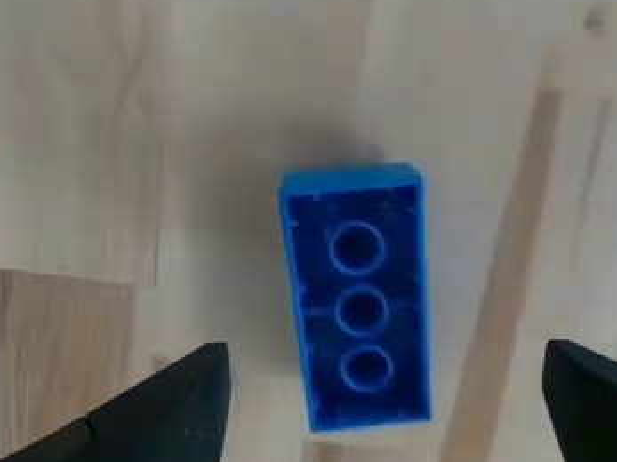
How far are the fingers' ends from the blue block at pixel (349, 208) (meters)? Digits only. 0.040
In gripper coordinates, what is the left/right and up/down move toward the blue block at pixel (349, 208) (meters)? left: 0.008, then up: 0.022
